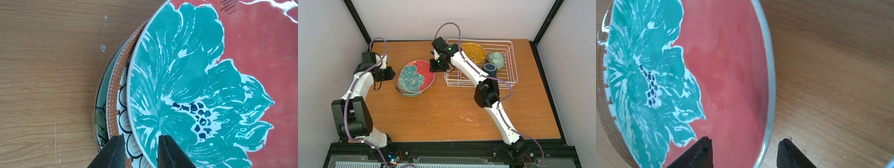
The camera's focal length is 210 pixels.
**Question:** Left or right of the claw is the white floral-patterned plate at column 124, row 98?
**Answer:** left

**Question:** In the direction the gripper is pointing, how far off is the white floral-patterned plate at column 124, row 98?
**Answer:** about 0.078 m

